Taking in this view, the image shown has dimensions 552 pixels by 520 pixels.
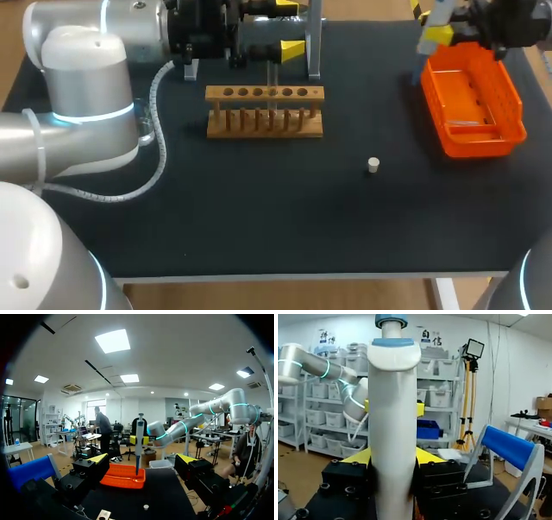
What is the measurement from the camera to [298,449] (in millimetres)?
2101

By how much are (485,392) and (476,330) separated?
1.181m

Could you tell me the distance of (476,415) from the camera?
262.8cm

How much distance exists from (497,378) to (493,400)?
41.0 cm

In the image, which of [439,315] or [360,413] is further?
[439,315]

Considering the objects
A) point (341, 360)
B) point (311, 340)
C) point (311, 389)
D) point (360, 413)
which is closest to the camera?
point (360, 413)

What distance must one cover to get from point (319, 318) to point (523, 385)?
453.0 cm

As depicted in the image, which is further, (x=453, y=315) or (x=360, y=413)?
(x=453, y=315)

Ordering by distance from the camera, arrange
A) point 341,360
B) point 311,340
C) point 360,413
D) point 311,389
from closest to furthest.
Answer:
1. point 360,413
2. point 341,360
3. point 311,389
4. point 311,340

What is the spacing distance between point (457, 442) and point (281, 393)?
306.5 centimetres

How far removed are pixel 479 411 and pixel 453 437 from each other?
2.804ft

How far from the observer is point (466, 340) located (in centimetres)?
245.4

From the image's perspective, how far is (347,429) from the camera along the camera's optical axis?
2094 millimetres

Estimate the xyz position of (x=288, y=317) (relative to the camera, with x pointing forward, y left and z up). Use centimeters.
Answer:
(189.8, 263.7, 200.7)

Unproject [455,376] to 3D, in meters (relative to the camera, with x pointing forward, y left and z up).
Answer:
(2.029, -0.574, 0.535)

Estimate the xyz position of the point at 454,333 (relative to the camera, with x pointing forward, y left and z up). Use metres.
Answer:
(2.431, -0.756, 1.443)

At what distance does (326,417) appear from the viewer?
216.9 cm

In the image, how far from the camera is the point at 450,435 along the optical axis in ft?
7.300

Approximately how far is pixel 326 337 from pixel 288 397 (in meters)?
1.372

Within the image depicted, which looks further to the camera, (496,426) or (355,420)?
(496,426)

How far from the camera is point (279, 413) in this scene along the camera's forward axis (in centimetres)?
223.8

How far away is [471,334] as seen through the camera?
2.443 meters

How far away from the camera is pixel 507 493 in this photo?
19.19 inches
